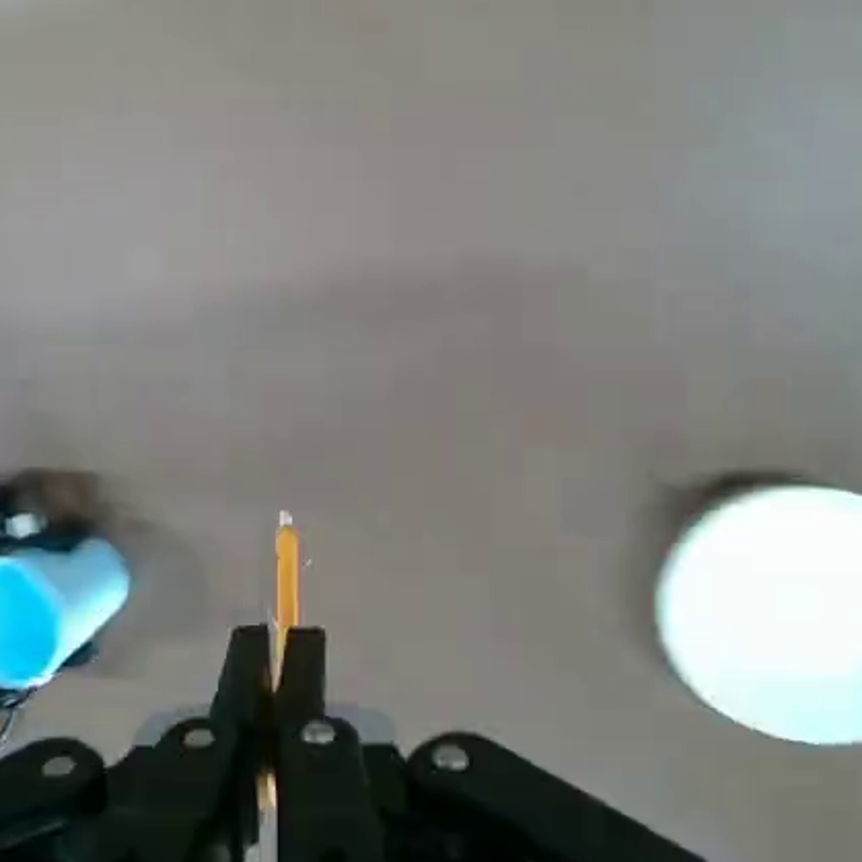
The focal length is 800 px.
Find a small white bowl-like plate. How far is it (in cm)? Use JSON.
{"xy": [815, 614], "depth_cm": 37.7}
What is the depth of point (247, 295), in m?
0.45
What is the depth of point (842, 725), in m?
0.36
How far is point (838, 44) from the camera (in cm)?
34.3
